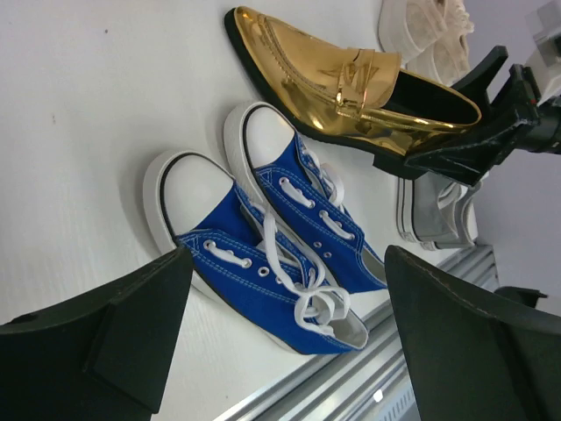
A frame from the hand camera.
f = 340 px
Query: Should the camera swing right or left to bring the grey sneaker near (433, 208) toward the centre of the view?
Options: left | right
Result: right
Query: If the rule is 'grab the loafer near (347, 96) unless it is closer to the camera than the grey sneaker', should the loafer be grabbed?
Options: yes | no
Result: no
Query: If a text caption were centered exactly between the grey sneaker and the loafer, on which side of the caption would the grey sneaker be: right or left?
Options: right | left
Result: right
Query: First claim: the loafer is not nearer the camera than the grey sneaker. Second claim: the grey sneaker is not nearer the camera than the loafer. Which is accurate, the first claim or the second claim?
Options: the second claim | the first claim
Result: the second claim
